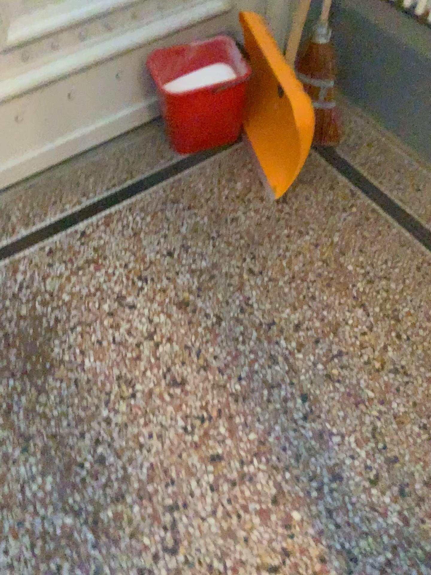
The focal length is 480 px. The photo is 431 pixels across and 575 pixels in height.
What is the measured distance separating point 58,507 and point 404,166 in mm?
1444

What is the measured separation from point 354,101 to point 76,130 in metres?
0.99

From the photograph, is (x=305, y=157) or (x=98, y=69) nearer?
(x=98, y=69)

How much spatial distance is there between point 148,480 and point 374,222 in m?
1.00

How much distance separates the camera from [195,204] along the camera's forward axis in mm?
1547

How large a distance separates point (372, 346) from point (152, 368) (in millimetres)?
587

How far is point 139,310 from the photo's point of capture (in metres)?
1.35

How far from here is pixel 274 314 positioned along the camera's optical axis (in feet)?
4.34

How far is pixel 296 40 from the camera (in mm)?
1394

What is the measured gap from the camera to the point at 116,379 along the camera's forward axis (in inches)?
48.6

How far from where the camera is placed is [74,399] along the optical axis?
3.97 feet

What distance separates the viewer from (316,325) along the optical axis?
1.30 meters

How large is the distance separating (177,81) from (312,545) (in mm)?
1434

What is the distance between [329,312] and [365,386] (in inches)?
8.9

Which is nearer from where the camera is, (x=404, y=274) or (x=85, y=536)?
(x=85, y=536)

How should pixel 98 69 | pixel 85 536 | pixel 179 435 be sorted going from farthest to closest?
pixel 98 69
pixel 179 435
pixel 85 536

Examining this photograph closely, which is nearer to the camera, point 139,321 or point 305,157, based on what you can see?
point 139,321

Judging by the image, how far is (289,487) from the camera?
1.09 m

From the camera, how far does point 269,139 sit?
5.18 feet

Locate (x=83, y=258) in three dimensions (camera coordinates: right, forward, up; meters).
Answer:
(-0.40, 1.44, 0.07)

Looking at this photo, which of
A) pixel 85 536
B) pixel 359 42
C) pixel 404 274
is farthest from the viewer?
pixel 359 42

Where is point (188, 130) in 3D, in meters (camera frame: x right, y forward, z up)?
(-0.09, 1.58, 0.50)

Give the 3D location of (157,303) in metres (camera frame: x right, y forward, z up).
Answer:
(-0.16, 1.35, -0.06)
